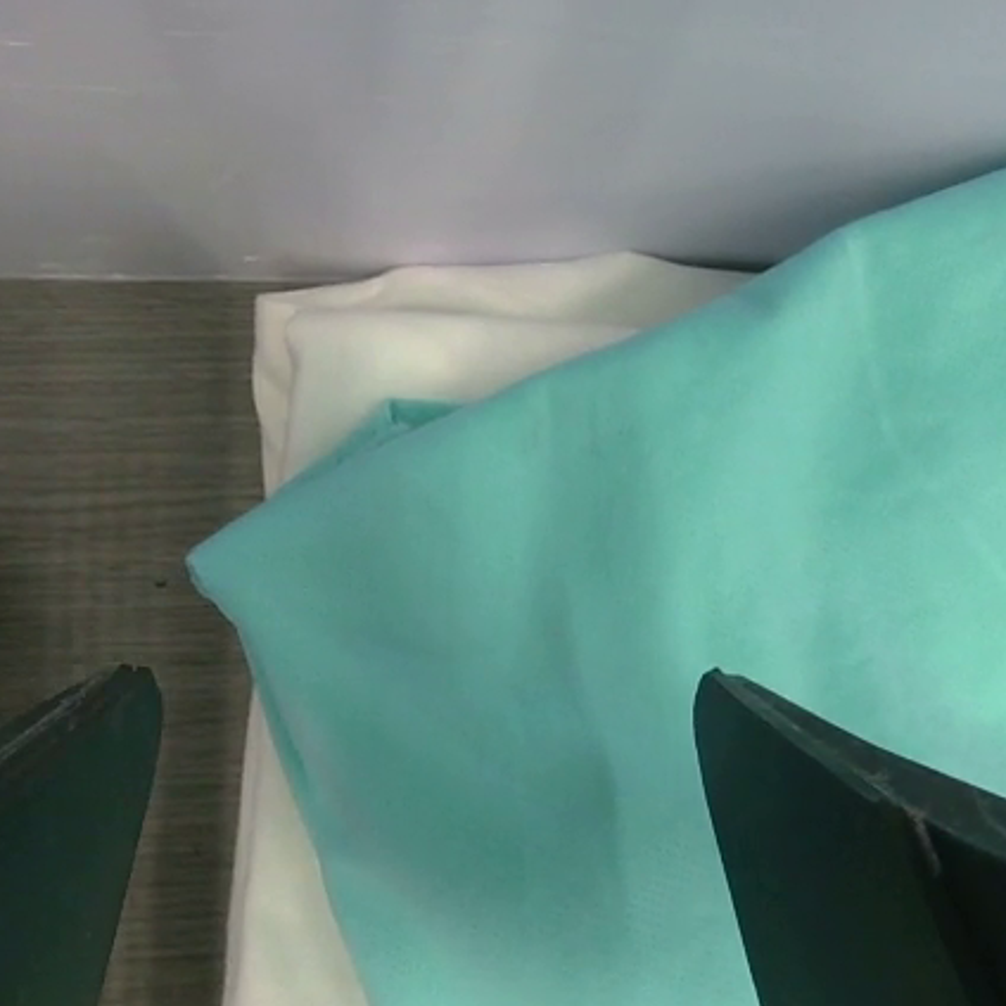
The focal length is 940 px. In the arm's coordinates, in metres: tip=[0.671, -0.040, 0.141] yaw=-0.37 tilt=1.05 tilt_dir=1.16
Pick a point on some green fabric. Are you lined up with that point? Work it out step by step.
Green fabric: pixel (890, 487)
Going straight down, the gripper lands at: (413, 699)
Offset right in the image: about 0.102 m
Offset up in the image: about 0.045 m
Image right, in the arm's axes = (cos(yaw), sin(yaw)) = (cos(-0.37), sin(-0.37)) = (0.932, -0.362)
Image up, in the arm's axes = (-sin(yaw), cos(yaw)) = (0.362, 0.932)
Move = offset right * image right + offset up * image up = 0.102 * (0.932, -0.362) + 0.045 * (0.362, 0.932) = (0.111, 0.005) m
Target = tip + move = (0.671, -0.040) + (0.111, 0.005) = (0.782, -0.035) m
Distance to move = sqrt(0.111^2 + 0.005^2) = 0.111 m
Lined up (within 0.02 m)? 0.111 >= 0.02, so no
